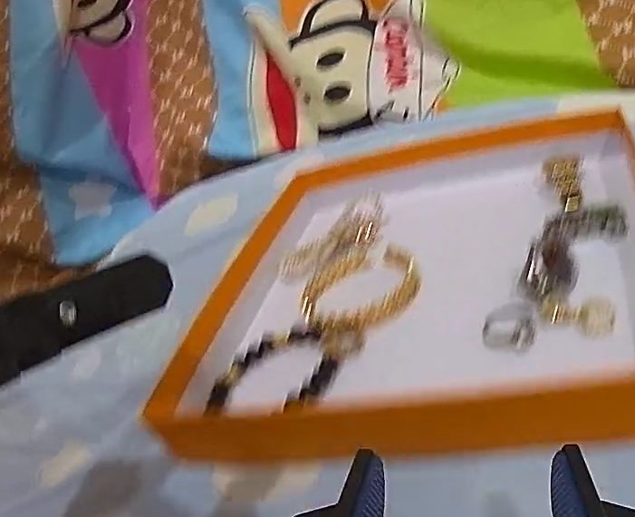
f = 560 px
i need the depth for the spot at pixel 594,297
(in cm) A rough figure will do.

20 cm or so.

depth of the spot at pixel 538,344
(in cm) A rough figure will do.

20 cm, roughly.

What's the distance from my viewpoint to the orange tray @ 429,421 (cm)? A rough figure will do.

16 cm from the camera.

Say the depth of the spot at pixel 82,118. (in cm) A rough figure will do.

About 67 cm.

